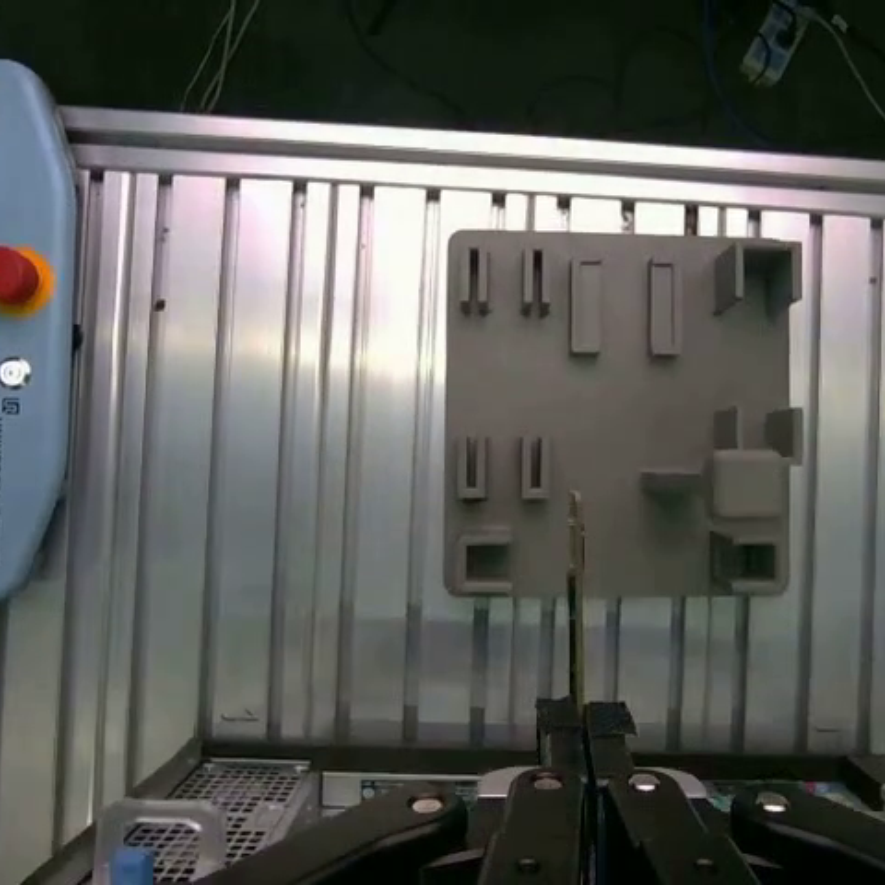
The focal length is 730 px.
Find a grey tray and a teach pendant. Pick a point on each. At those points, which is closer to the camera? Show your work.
Grey tray: at (622, 279), depth ≈ 44.0 cm
Teach pendant: at (2, 332), depth ≈ 39.1 cm
Depths: 39.1 < 44.0
Closer: teach pendant
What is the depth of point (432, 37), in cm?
128.4
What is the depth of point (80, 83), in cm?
125.4
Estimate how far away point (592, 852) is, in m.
0.118
